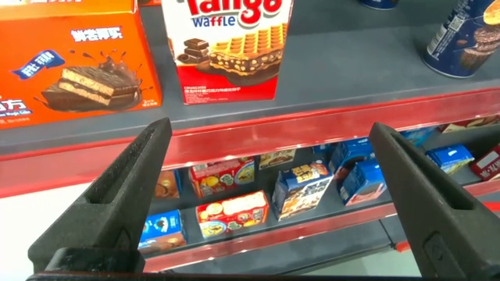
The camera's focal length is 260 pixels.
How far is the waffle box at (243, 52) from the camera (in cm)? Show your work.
Actual size ≈ 9.5 cm
Edges: (171, 52), (283, 52)
Size in pixels = 283 − 171 = 112 px
Depth = focal length × actual size ÷ size in pixels = 260 × 9.5 ÷ 112 = 22.1 cm
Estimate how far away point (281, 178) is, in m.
0.493
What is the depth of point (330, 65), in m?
0.319
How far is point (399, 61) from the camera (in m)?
0.339
